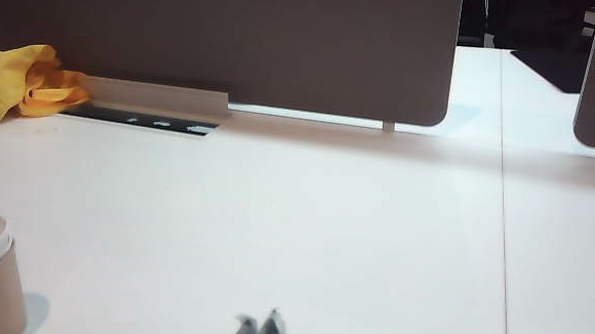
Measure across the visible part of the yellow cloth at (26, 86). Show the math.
Physical size ≈ 13.7 cm
Edge pixels: (19, 48), (32, 116)
Size in the image = √((32 - 19)² + (116 - 48)²) = 69 px
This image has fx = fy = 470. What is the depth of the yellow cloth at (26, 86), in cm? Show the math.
Depth = focal length × physical size / size in the image = 470 × 13.7 / 69 = 93.3 cm
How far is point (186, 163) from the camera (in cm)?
77.2
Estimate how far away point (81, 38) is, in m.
1.01
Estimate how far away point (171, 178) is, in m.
0.73
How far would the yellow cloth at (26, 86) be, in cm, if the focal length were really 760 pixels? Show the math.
Depth = focal length × physical size / size in the image = 760 × 13.7 / 69 = 150.9 cm
